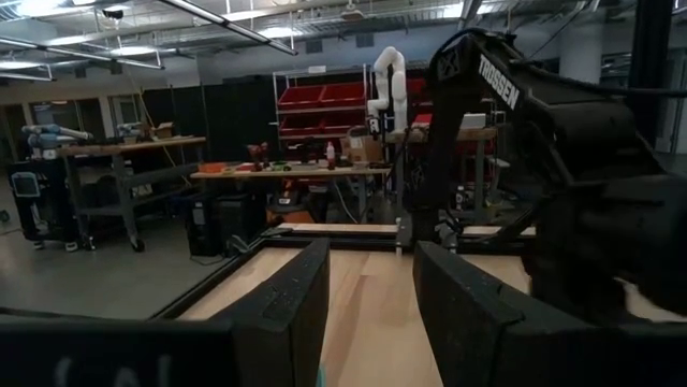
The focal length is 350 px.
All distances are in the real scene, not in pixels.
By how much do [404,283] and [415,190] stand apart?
0.575ft

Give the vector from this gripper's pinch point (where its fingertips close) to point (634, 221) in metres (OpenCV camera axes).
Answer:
(0.156, -0.004, 0.087)

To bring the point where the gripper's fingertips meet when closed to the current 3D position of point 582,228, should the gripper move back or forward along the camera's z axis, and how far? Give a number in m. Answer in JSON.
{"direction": "forward", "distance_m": 0.121}

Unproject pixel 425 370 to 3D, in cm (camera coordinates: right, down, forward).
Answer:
(8.9, 19.5, 38.7)

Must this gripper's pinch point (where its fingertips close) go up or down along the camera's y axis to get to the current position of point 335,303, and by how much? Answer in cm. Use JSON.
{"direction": "down", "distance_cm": 14.9}

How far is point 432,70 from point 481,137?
7.105 feet

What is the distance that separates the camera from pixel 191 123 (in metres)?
4.19

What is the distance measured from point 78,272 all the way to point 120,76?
3.21 m

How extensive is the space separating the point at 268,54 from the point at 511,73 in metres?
5.14

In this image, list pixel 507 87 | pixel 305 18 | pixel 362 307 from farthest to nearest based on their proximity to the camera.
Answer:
pixel 305 18
pixel 362 307
pixel 507 87

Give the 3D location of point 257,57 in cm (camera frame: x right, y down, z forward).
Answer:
(-127.3, -199.1, 496.4)

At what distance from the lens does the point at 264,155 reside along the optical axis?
3196 mm

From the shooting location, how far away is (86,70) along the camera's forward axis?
16.048ft

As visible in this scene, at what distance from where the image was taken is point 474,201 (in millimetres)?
2842

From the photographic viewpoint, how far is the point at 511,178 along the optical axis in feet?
10.24

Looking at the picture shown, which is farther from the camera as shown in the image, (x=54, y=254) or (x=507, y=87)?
(x=54, y=254)

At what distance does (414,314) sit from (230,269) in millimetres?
368

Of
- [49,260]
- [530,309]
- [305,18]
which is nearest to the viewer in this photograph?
[530,309]

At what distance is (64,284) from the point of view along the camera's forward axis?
105.39 inches

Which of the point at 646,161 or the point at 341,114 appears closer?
the point at 646,161

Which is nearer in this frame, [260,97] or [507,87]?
[507,87]

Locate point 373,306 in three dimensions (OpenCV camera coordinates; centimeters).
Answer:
(4.1, 16.8, 52.8)

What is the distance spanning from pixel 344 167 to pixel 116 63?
4.15 m

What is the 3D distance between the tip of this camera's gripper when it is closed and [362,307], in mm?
443

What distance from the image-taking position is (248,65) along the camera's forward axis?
16.359 ft

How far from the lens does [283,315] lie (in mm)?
61

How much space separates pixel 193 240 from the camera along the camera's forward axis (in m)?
3.11
